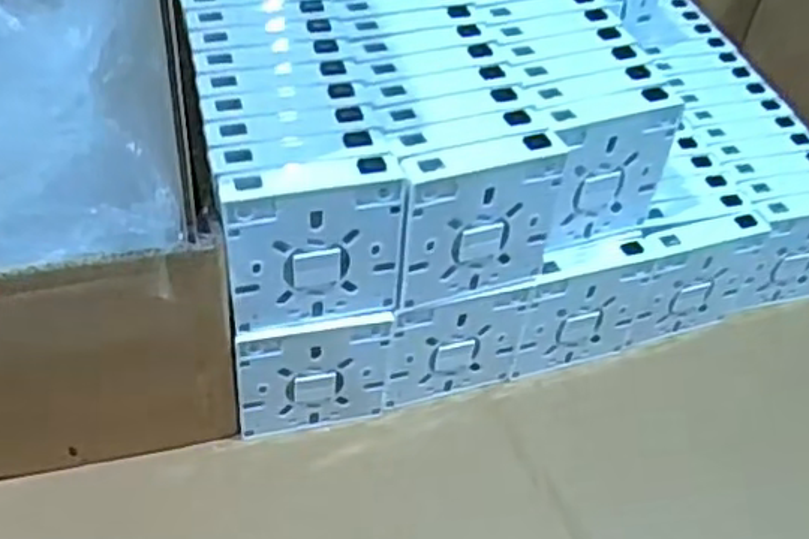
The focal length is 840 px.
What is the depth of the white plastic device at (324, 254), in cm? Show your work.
Edge pixels: (223, 237), (403, 237)
True size ≈ 8.9 cm
Size in pixels = 403 - 223 = 180 px
Distance = focal length × true size / size in pixels = 840 × 8.9 / 180 = 41.5 cm
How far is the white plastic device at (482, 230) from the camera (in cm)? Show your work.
Edge pixels: (479, 142), (479, 291)
True size ≈ 7.8 cm
Size in pixels = 291 - 142 = 149 px
Distance = focal length × true size / size in pixels = 840 × 7.8 / 149 = 44.0 cm
